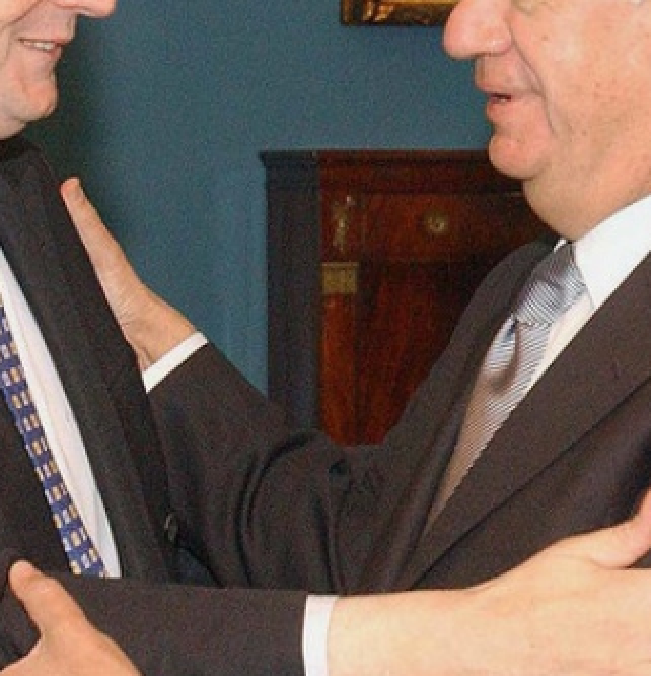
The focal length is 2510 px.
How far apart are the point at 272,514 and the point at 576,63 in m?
0.70

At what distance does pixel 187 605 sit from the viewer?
2.23m

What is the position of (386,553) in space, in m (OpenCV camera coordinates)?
(0.06, 0.21, 2.44)

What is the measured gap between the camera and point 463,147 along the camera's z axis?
18.0ft

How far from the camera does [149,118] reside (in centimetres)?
530

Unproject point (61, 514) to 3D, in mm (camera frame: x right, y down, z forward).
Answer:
(-252, 169, 2393)

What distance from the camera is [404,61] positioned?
5.46 metres

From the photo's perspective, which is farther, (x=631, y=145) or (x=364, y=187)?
(x=364, y=187)

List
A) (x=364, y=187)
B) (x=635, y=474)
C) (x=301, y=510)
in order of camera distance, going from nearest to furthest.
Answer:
(x=635, y=474) → (x=301, y=510) → (x=364, y=187)

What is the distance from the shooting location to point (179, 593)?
2.25 metres

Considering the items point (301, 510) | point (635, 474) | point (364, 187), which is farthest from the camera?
point (364, 187)

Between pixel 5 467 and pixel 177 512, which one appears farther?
pixel 177 512

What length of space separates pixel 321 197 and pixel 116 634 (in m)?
2.99

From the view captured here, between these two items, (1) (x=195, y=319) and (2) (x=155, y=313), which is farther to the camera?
(1) (x=195, y=319)

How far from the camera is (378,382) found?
5.16 metres

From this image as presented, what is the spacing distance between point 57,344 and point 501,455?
530mm

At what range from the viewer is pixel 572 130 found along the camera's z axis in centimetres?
233

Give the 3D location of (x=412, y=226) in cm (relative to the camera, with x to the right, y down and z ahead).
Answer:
(18, -23, 514)

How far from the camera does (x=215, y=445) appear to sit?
2865mm

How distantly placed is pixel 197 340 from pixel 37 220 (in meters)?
0.37

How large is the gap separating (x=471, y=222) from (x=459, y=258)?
8cm

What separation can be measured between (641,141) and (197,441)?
0.77m

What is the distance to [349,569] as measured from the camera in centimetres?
271
